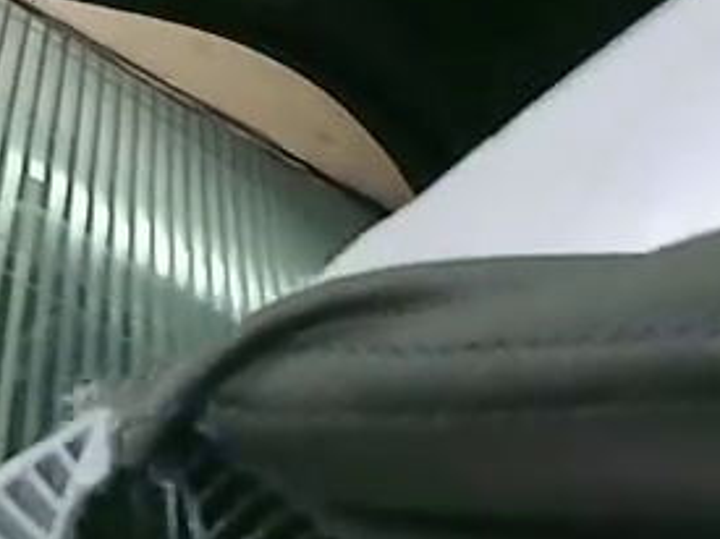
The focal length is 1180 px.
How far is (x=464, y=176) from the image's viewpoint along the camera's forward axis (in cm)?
43.9

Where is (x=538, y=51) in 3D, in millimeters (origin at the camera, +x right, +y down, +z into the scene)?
(95, -118, 649)

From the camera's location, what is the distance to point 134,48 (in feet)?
3.090

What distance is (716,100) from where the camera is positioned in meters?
0.374

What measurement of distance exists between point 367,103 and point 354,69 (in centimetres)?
3.7

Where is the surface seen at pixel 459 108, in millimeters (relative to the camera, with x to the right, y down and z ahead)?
(59, -96, 713)

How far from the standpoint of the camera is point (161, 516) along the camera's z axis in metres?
0.123

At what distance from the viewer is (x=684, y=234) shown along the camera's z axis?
35.7 centimetres

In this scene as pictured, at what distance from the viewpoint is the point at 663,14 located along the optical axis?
40.9 cm

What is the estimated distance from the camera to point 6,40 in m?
0.907

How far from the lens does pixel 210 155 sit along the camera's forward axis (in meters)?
0.999

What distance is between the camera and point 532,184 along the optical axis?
412mm

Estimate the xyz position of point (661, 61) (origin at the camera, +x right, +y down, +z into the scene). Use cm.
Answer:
(9.7, -6.8, 39.8)
